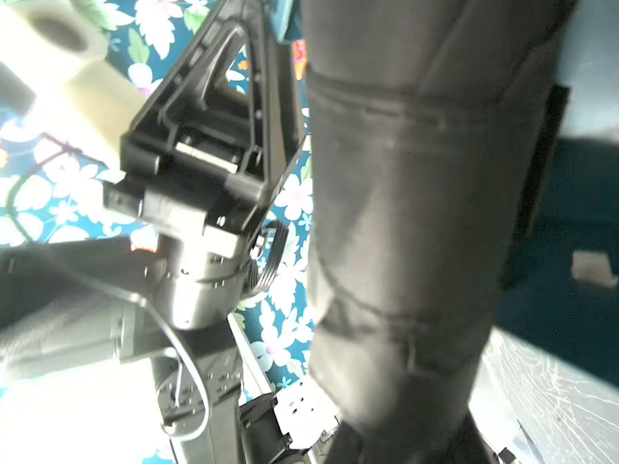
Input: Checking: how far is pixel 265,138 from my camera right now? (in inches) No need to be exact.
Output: about 6 inches
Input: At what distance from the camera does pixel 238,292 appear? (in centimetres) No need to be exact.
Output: about 25 centimetres
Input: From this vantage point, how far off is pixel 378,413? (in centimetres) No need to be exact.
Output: about 7 centimetres
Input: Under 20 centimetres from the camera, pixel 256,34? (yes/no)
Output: yes
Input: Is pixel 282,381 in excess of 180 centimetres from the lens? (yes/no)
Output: no
